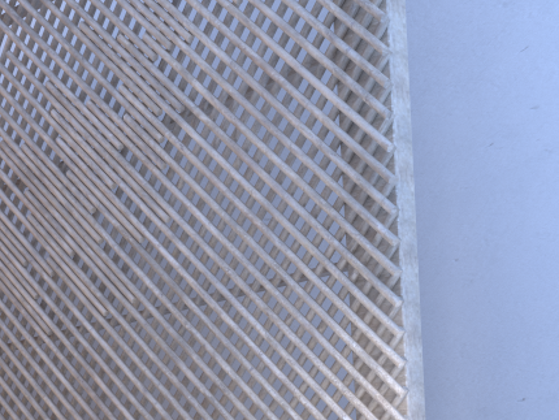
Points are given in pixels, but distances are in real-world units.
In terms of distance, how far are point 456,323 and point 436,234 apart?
432 millimetres

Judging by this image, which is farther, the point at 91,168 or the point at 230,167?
the point at 91,168

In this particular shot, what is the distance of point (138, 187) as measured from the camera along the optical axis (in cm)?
521

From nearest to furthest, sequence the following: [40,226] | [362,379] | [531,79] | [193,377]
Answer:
1. [362,379]
2. [193,377]
3. [531,79]
4. [40,226]

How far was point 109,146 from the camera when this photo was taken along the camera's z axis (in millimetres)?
5368

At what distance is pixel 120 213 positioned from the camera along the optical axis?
17.3 feet

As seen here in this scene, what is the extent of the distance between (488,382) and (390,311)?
1.01m

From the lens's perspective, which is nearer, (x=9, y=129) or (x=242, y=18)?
(x=242, y=18)

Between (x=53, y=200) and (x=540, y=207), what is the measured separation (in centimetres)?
228

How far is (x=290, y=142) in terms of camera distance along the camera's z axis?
470 centimetres

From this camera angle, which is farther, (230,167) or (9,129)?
(9,129)

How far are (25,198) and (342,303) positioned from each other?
6.69ft

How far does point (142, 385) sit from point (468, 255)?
162 cm

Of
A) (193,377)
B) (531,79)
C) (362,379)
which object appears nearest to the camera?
(362,379)

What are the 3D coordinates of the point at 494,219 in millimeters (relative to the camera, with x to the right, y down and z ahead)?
(968, 56, 5227)

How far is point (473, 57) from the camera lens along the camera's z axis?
215 inches

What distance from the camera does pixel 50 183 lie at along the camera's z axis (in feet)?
18.4

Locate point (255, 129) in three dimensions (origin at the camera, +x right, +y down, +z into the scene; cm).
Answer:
(-10, -30, 490)

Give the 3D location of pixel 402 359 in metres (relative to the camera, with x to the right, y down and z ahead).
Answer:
(0.47, 0.54, 4.22)

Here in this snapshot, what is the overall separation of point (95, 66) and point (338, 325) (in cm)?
191

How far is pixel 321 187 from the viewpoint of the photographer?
602 cm

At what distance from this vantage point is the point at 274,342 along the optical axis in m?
4.60

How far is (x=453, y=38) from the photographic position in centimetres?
555
